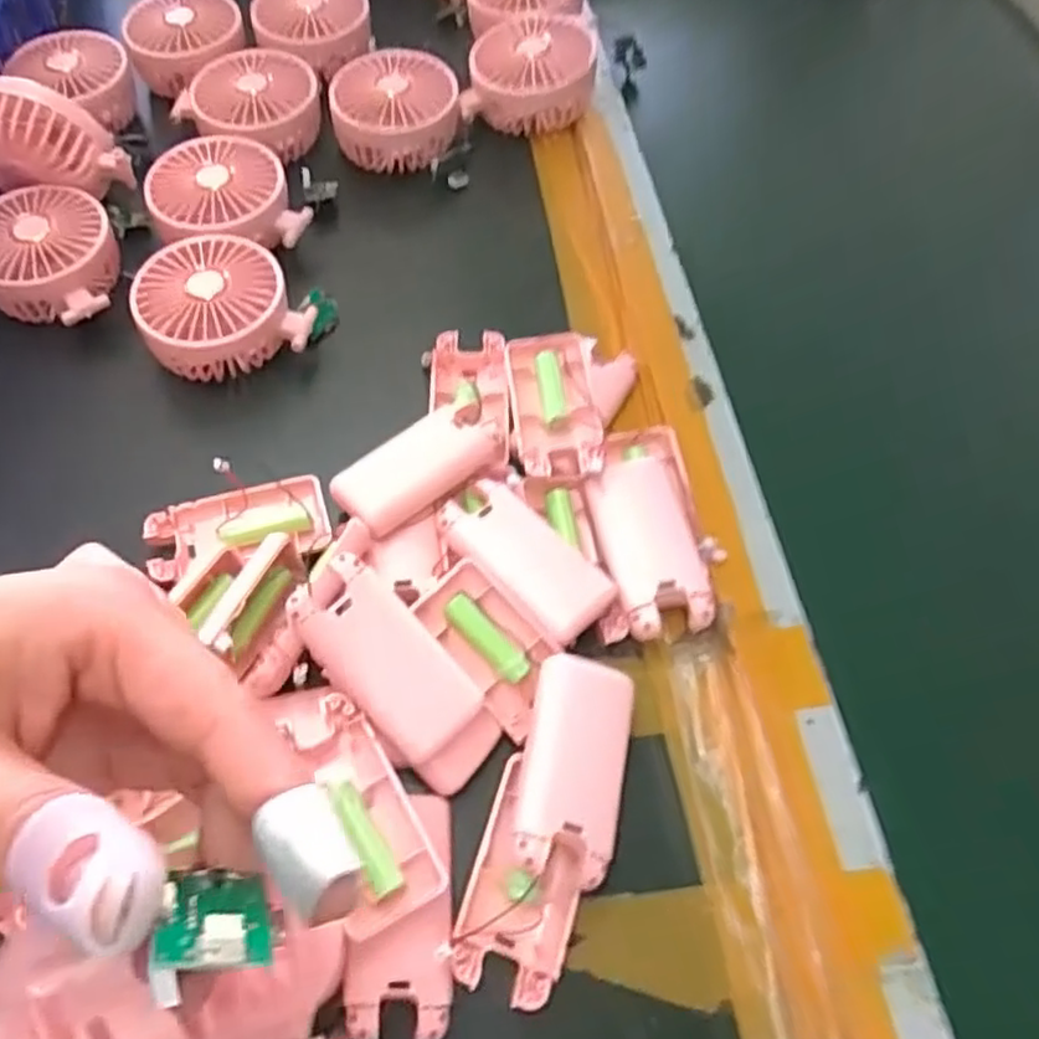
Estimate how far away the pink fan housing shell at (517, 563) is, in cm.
40.7
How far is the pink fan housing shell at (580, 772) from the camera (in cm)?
35.8
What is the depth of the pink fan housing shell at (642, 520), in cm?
41.6
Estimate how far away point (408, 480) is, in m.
0.419
